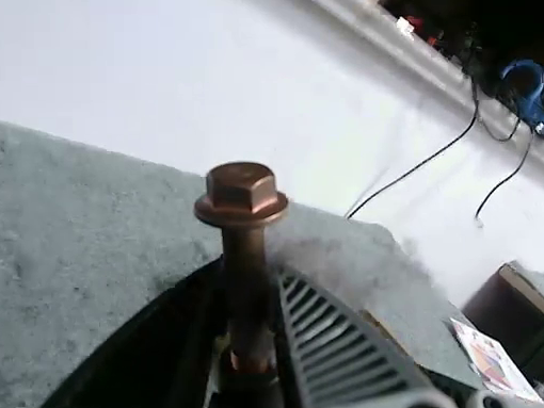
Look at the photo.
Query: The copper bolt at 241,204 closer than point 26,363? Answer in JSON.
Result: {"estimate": true}
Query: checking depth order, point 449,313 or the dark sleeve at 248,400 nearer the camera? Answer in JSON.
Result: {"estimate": "dark sleeve at 248,400"}
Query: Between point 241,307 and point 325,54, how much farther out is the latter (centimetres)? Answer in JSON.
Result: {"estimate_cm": 40}
